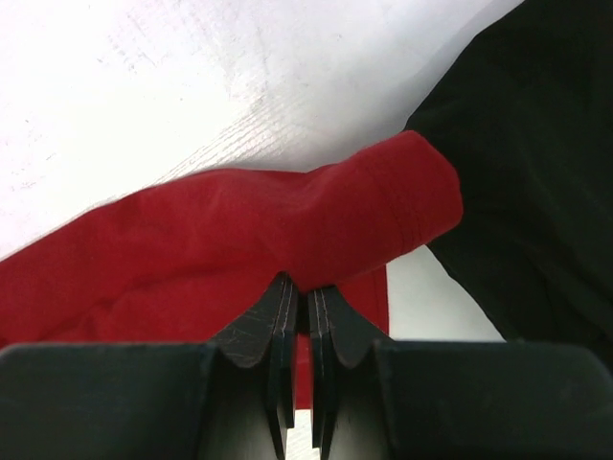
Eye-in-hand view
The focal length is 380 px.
Depth to the spot at (21, 333), please. Answer in a sentence.

The camera is 25.8 centimetres from the spot at (21, 333).

Estimate how far the spot at (508, 96) lies from the spot at (21, 333) in the physical scene. Answer in a sentence.

It comes to 33.2 centimetres.

Of the two, the spot at (147, 186) and the spot at (508, 96), which one is farther back? Tell me briefly.

The spot at (147, 186), by depth.

camera to the spot at (47, 34) distance pls
Answer in a sentence.

I'd say 21.5 centimetres.

Camera-to-spot at (145, 313) range? Tell me briefly.

24.9 centimetres or so.

